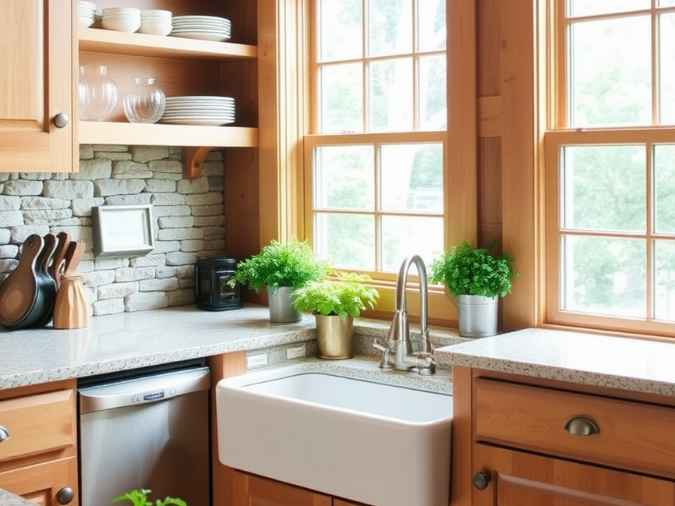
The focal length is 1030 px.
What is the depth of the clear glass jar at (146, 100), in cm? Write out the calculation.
Opposite edges: (144, 77), (144, 123)
Actual size ≈ 16.0 cm
Size in the image = 123 - 77 = 46 px
Distance = focal length · actual size / size in the image = 1030 · 16.0 / 46 = 358.3 cm
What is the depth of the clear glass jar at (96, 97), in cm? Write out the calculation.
Opposite edges: (98, 65), (98, 121)
Actual size ≈ 18.8 cm
Size in the image = 121 - 65 = 56 px
Distance = focal length · actual size / size in the image = 1030 · 18.8 / 56 = 345.8 cm
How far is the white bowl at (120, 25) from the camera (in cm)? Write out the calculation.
Opposite edges: (101, 25), (140, 25)
Actual size ≈ 13.1 cm
Size in the image = 140 - 101 = 39 px
Distance = focal length · actual size / size in the image = 1030 · 13.1 / 39 = 346.0 cm
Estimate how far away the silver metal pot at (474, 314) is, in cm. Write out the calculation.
Opposite edges: (476, 295), (476, 339)
Actual size ≈ 13.0 cm
Size in the image = 339 - 295 = 44 px
Distance = focal length · actual size / size in the image = 1030 · 13.0 / 44 = 304.3 cm
